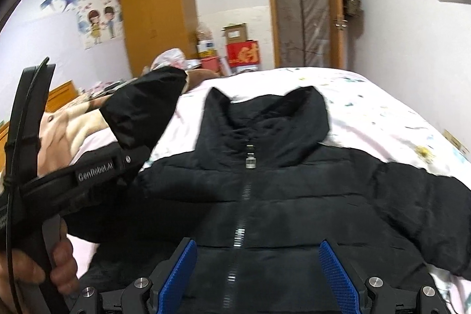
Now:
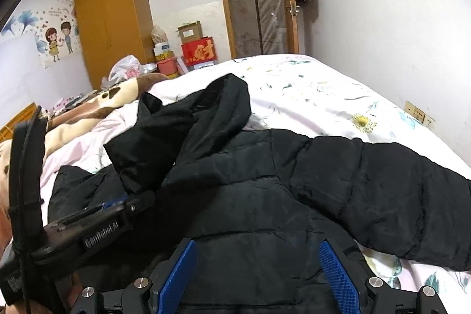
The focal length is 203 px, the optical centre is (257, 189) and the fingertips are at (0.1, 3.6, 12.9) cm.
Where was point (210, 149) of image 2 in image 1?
[294, 159]
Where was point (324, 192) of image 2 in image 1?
[405, 214]
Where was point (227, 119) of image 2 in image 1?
[311, 132]
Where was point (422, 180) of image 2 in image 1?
out of view
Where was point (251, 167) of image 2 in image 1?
[339, 183]
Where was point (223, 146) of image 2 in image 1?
[305, 158]
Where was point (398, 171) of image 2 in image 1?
[456, 202]
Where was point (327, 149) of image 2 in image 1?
[402, 176]
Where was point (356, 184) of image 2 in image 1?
[427, 210]
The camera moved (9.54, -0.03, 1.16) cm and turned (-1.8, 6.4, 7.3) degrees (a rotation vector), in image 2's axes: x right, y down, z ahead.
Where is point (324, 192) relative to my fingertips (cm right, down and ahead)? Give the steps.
Match in image 1: (405, 214)
Lens distortion: too large to triangulate
Depth ≈ 22.5 cm
Right of the camera ≈ 7.7 cm
Down from the camera ≈ 0.3 cm
Offset = (right, down, depth) - fingertips = (7.7, 0.3, 22.5) - (0.1, 3.6, 12.9) = (7.6, -3.3, 9.6) cm
Between the fingers? no
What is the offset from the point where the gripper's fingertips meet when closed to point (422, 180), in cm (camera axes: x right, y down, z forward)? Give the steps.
Match in image 1: out of view, so can't triangulate
Depth ≈ 19.1 cm
Right of the camera ≈ 20.7 cm
Down from the camera ≈ -1.1 cm
Offset = (right, down, depth) - fingertips = (20.7, -1.1, 19.1) - (0.1, 3.6, 12.9) = (20.6, -4.7, 6.2) cm
Between the fingers? no
